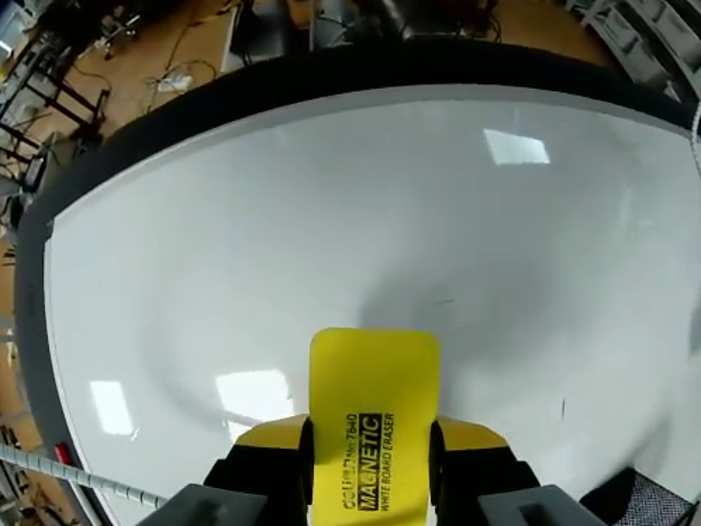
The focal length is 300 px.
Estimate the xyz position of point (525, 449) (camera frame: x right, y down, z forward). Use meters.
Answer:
(0.114, 0.121, 0.141)

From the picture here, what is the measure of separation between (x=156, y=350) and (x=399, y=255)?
0.18 meters

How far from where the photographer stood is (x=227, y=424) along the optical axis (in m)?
0.16

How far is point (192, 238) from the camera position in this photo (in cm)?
17.8

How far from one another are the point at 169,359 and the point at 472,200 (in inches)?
8.77

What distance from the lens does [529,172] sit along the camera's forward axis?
16.8 centimetres

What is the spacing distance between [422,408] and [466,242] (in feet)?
0.34

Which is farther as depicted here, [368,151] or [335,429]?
[368,151]

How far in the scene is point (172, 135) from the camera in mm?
196

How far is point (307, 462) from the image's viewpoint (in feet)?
0.26

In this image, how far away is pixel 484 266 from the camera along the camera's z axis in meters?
0.16

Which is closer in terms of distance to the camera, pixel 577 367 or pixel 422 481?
pixel 422 481

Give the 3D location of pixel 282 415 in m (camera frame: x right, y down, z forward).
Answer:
(-0.042, 0.090, 0.158)

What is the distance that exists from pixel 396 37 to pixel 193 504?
0.30 metres

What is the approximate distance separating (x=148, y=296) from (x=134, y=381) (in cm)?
6.8

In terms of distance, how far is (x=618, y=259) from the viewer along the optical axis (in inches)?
6.06

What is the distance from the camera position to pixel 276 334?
0.17 metres

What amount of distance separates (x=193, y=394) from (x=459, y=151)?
0.773ft

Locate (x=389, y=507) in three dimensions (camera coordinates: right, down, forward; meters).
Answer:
(0.013, 0.088, 0.080)

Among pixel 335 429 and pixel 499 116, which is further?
pixel 499 116

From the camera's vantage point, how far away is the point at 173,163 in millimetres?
190
